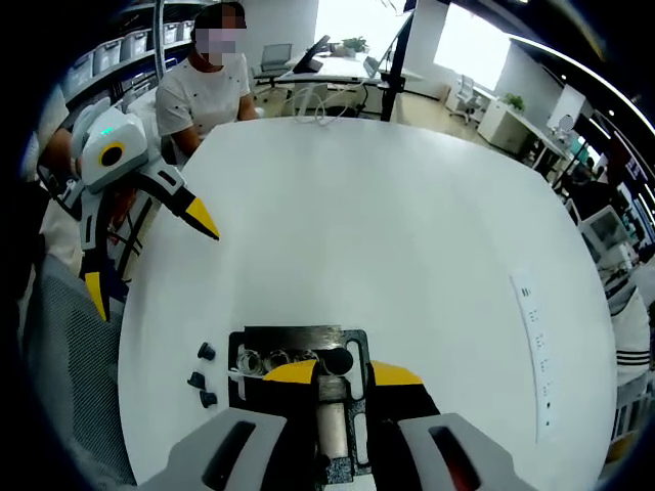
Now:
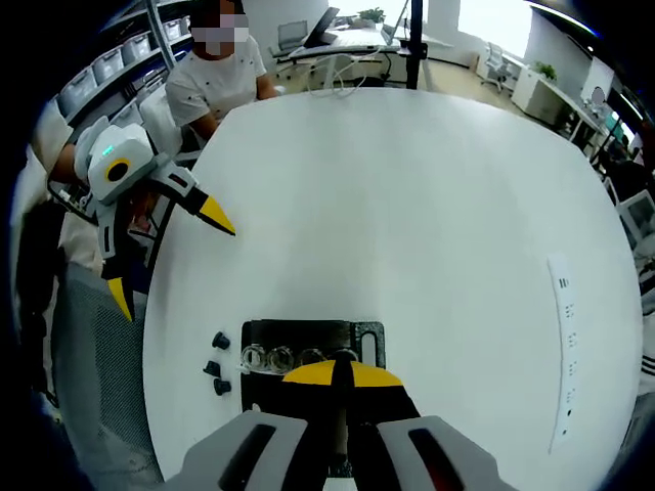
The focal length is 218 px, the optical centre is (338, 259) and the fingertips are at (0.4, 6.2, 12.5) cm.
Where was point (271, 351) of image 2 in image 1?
[267, 355]
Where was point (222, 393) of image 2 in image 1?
[208, 406]
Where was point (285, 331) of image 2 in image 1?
[276, 337]
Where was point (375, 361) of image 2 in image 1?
[360, 366]
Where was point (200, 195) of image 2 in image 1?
[187, 195]
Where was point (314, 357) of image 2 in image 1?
[306, 358]
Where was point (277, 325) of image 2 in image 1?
[268, 331]
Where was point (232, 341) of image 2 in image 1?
[218, 351]
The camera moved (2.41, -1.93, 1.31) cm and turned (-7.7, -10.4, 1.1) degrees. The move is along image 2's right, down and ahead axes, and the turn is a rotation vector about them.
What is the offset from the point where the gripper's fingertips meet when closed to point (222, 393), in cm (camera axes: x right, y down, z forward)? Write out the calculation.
In image 1: (208, 406)
Lens distortion: too large to triangulate
Depth ≈ 16.7 cm
Right of the camera ≈ -11.8 cm
Down from the camera ≈ 13.7 cm
From the fingertips = (right, down, depth) - fingertips = (-11.8, 13.7, 16.7) - (0.4, 6.2, 12.5) = (-12.2, 7.5, 4.2) cm
Is that point where the fingertips would close? no
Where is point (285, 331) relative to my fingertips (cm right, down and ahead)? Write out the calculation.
In image 1: (276, 337)
Lens distortion: small
With the camera's turn undone = (276, 337) rotated by (7.7, 10.4, -1.1) degrees = (320, 304)
Parallax in x = 320 - 285 = 35 px
Pixels from centre = 320 - 338 = -18 px
Depth = (focal length * move right - pixels from centre * move ahead) / parallax = (218 * 2.41 - (-18) * 1.31) / 35 = (525.38 - (-23.58)) / 35 = 548.96 / 35 = 15.7 cm
Right of the camera ≈ -4.1 cm
Down from the camera ≈ 5.6 cm
From the fingertips = (right, down, depth) - fingertips = (-4.1, 5.6, 15.7) - (0.4, 6.2, 12.5) = (-4.5, -0.6, 3.2) cm
Is that point where the fingertips would close? no
